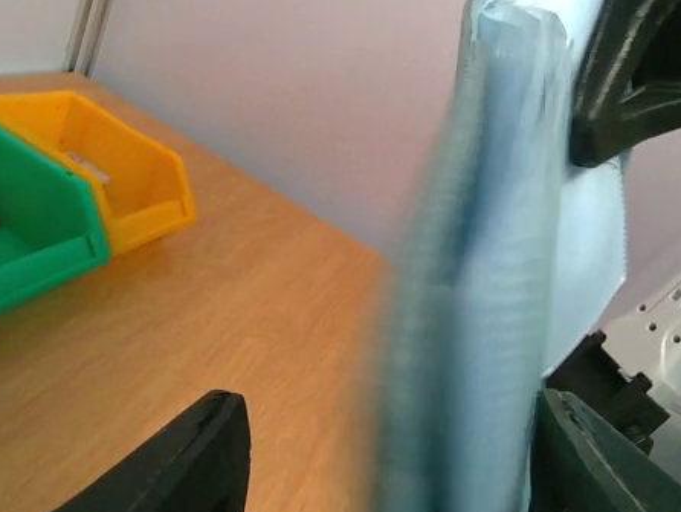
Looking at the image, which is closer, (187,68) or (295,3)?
(295,3)

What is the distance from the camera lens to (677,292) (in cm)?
42.5

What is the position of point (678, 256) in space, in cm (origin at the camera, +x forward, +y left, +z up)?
(68.2, -40.3, -0.1)

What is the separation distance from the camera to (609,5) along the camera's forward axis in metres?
0.128

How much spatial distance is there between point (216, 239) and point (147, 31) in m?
0.372

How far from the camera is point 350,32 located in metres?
0.731

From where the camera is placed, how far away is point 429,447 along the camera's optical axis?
92mm

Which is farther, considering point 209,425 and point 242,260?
point 242,260

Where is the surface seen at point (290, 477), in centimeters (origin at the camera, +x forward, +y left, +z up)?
(43.6, 3.4, -15.5)

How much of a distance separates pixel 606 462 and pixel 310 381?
468mm

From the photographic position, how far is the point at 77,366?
1.446ft

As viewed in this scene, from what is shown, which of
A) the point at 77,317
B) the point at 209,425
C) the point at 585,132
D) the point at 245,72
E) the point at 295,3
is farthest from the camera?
the point at 245,72

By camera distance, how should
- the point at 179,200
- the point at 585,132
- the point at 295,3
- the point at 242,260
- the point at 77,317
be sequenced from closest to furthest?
the point at 585,132, the point at 77,317, the point at 179,200, the point at 242,260, the point at 295,3

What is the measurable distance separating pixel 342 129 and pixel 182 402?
43.6 centimetres

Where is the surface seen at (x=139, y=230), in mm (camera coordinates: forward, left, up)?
(536, 174, 24)

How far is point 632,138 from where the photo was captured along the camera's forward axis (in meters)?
0.136

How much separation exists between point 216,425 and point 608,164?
0.104 meters

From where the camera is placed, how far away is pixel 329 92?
30.06 inches

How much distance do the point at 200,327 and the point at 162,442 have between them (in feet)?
1.511

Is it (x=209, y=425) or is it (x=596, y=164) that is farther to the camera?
(x=596, y=164)

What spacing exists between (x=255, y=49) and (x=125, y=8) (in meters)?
0.208

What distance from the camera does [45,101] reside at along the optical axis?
1.912ft

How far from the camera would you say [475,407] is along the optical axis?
0.089m
